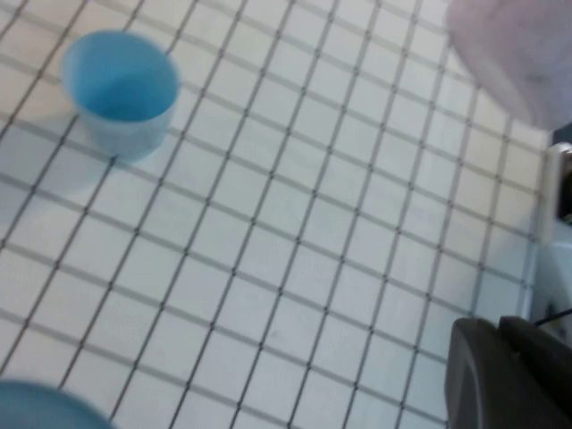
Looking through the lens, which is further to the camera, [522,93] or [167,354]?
[167,354]

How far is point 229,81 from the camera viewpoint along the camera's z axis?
49.5 cm

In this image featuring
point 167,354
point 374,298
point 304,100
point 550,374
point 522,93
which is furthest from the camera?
point 304,100

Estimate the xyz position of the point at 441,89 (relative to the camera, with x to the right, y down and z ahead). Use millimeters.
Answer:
(159, -133, 545)

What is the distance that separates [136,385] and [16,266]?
0.124 metres

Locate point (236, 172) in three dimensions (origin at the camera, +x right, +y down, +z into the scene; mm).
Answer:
(-40, -42, 464)

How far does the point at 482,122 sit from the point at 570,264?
0.159m

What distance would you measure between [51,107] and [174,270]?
170mm

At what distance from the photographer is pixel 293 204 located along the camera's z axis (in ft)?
1.529

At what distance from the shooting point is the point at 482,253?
1.616ft

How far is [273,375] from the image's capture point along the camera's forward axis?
1.357ft

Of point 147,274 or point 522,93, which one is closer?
point 522,93

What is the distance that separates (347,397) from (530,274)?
0.211 meters

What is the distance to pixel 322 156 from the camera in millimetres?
489

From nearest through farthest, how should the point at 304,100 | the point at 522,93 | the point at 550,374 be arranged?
the point at 550,374 → the point at 522,93 → the point at 304,100

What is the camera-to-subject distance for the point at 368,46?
0.545 meters

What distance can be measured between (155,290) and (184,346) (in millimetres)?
48

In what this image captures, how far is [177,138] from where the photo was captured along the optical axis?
0.462 m

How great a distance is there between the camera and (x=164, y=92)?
402 mm

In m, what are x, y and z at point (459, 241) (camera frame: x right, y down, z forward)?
(0.160, 0.018, 0.491)

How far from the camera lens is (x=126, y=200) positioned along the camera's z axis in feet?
1.425

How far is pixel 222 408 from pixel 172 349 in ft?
0.188

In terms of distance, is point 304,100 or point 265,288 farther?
point 304,100
